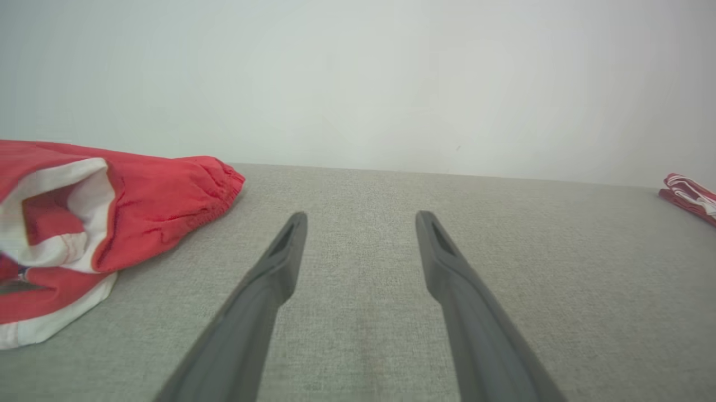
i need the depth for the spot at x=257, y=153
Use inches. 21.6 inches
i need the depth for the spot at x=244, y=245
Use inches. 9.3 inches
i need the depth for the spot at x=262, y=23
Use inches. 17.3 inches
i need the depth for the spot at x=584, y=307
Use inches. 8.1 inches
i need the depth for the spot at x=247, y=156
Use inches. 21.6 inches
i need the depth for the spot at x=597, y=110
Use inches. 21.3 inches
